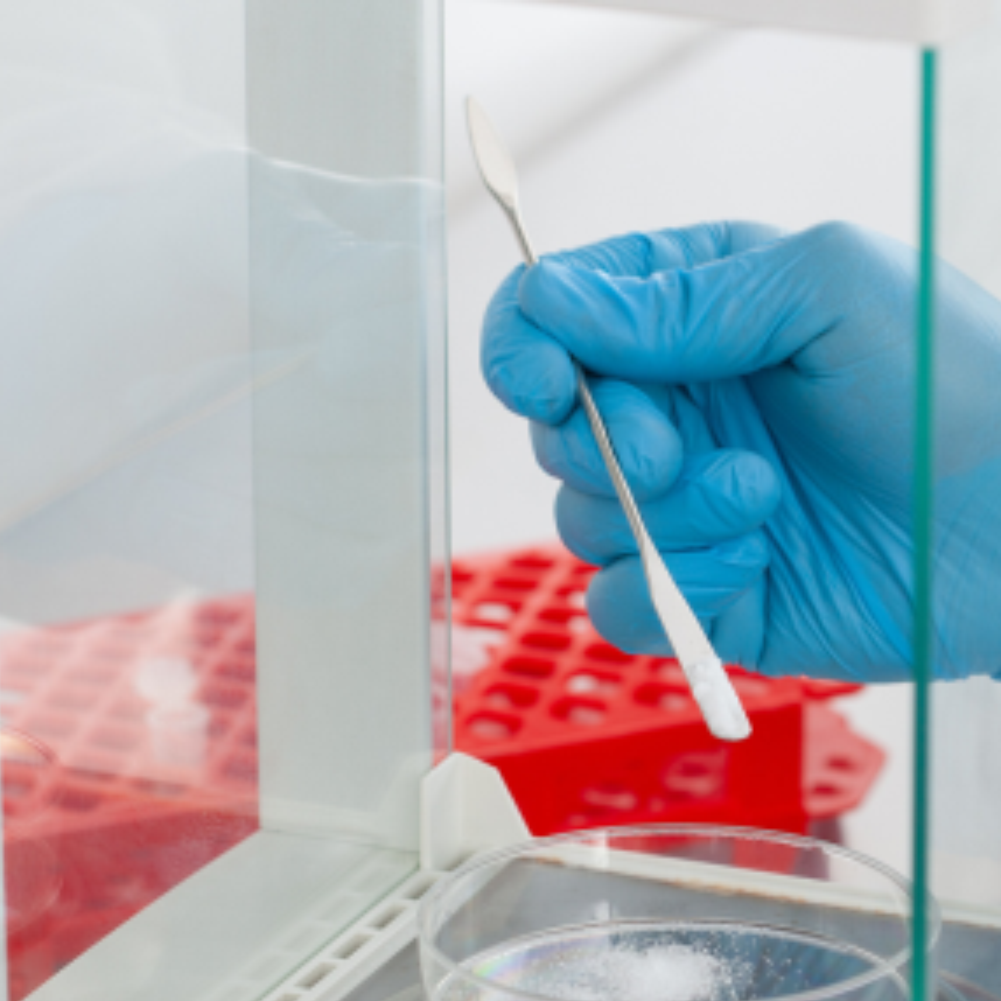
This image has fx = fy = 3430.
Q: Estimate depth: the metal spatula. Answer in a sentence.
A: From where the picture was taken, the metal spatula is about 67.1 cm away.
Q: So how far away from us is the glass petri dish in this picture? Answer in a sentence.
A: Along the camera's viewing axis, the glass petri dish is 64.9 cm out.
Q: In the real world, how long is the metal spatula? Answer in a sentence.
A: Taking its longest dimension, the metal spatula measures about 13.0 cm.
